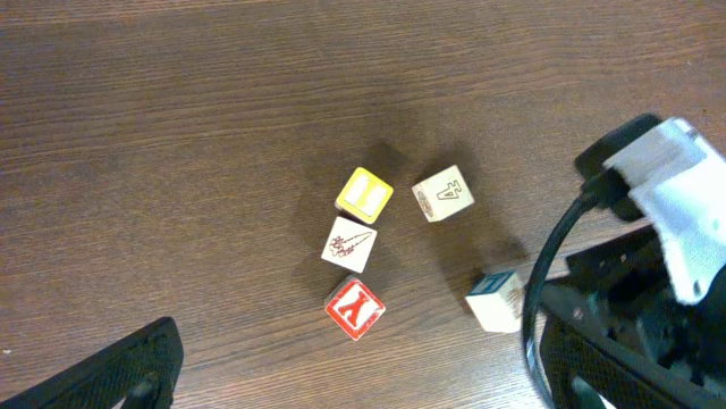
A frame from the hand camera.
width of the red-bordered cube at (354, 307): 3 cm
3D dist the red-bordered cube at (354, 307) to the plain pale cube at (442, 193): 10 cm
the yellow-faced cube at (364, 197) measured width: 3 cm
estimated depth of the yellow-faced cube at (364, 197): 25 cm
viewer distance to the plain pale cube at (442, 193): 26 cm
